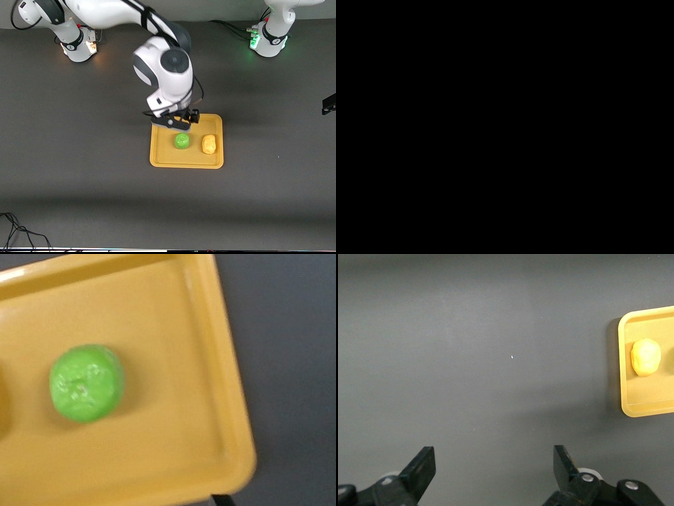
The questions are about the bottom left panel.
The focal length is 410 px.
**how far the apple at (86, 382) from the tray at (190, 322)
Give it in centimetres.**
about 13.0 cm

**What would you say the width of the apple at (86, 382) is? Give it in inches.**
about 2.6 in

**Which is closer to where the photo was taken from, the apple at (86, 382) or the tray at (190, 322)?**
the apple

